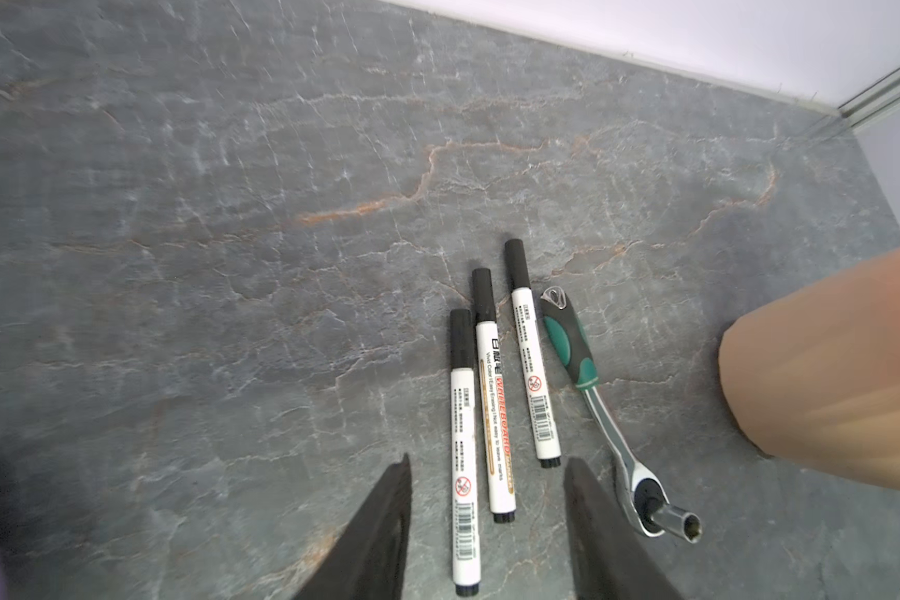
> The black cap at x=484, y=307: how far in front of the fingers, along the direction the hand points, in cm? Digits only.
13.1
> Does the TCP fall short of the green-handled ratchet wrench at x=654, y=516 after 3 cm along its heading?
yes
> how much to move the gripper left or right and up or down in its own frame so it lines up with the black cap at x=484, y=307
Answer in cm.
right: 0.5, down: 2.6
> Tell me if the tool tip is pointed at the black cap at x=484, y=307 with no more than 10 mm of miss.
no
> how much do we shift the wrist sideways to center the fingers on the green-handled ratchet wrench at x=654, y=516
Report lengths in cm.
right: 10.5
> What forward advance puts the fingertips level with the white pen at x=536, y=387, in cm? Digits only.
10.4
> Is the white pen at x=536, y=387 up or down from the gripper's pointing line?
down
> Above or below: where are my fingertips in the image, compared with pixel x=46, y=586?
above
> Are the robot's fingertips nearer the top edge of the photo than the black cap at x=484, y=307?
no
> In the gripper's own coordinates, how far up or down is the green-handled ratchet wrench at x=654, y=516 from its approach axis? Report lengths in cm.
down: 12.1
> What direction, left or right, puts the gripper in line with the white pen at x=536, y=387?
right
